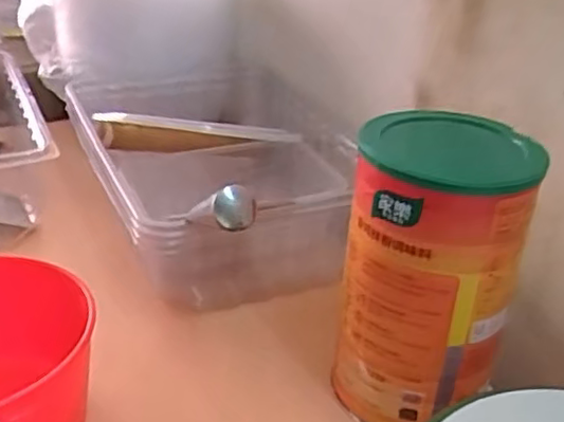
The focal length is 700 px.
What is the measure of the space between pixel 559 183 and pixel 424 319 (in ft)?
0.561

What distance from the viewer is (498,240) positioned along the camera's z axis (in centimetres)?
44.8

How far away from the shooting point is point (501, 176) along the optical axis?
1.407ft

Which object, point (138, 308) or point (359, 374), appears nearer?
point (359, 374)

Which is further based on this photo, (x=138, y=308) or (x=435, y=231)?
(x=138, y=308)

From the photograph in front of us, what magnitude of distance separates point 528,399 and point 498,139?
179 mm

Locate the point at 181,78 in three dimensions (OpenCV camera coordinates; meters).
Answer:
(-0.134, -0.177, 0.937)

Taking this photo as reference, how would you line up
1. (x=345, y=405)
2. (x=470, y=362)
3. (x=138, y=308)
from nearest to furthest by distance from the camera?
(x=470, y=362)
(x=345, y=405)
(x=138, y=308)

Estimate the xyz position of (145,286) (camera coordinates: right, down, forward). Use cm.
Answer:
(-13.6, 7.5, 69.4)

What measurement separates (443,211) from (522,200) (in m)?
0.053

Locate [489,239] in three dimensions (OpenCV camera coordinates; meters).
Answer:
(0.132, 0.018, 0.442)

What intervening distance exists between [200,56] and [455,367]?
596 mm

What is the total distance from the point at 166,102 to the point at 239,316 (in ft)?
1.205

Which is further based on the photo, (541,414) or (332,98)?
(332,98)

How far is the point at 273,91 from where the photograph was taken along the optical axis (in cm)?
92.1

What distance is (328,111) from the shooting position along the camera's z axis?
842mm

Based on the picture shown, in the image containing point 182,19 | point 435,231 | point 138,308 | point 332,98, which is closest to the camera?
point 435,231

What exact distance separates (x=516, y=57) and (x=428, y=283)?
8.84 inches

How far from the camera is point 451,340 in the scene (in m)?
0.478

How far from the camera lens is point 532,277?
0.587 m

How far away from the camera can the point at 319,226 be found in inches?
29.55

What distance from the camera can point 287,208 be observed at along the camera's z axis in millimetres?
614

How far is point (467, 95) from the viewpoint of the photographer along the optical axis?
0.623 m
